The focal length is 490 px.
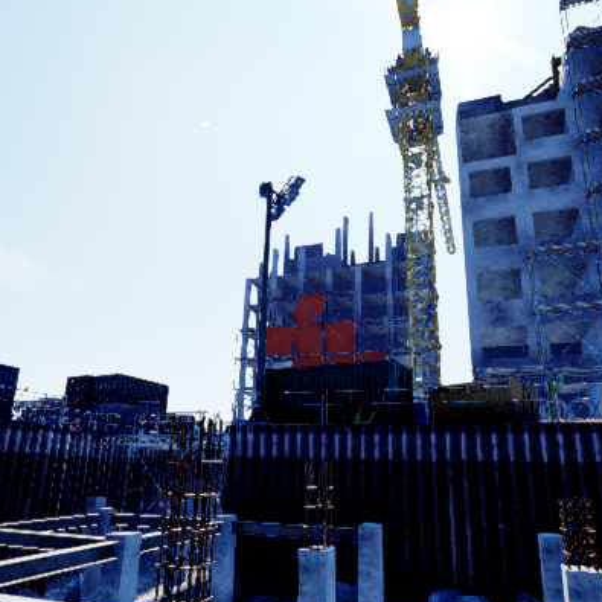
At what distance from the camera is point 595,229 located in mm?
31960

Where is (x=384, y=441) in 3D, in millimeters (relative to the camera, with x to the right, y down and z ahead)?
(3069, 5110, 17286)

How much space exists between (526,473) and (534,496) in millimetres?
712

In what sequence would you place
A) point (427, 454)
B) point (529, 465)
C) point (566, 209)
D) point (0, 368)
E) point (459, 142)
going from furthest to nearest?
point (459, 142)
point (566, 209)
point (0, 368)
point (427, 454)
point (529, 465)

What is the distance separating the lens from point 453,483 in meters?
15.9

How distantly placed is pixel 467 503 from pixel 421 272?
47.2 meters

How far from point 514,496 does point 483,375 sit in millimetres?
13991

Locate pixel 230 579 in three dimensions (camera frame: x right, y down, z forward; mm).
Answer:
(-2260, 9151, 15526)

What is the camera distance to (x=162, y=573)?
25.7m

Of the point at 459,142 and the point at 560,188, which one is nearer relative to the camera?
the point at 560,188

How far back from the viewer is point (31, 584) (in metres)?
19.6

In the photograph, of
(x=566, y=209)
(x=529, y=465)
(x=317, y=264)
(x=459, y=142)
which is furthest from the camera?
(x=317, y=264)

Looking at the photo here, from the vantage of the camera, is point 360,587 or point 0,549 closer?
point 360,587

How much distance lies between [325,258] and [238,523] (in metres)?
56.8

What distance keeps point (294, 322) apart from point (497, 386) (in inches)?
1827

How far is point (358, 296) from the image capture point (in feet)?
205

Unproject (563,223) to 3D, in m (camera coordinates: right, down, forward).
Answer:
(19.59, -5.69, 36.06)

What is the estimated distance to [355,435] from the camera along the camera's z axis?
1772 centimetres

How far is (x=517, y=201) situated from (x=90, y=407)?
35.7m

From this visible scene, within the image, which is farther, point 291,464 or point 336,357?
point 336,357

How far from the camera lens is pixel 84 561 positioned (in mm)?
10548

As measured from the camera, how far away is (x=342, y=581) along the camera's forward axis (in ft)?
53.4

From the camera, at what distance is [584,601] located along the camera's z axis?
26.0ft
